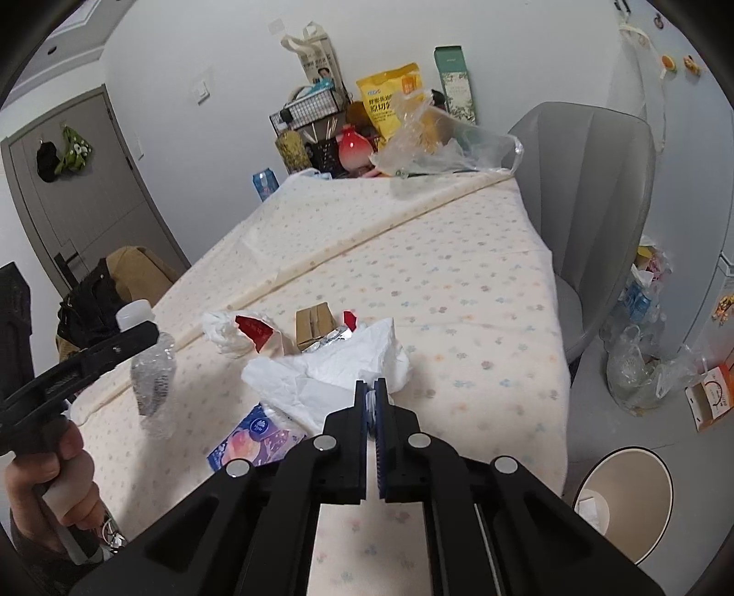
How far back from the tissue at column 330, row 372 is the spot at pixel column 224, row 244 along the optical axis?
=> 470 millimetres.
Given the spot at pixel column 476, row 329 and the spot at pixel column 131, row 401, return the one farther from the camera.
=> The spot at pixel column 131, row 401.
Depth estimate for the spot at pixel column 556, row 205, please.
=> 565 millimetres.
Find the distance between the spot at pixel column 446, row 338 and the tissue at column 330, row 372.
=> 111 millimetres.
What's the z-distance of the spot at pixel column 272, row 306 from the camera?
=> 336 millimetres.
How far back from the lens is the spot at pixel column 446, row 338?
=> 223 millimetres.
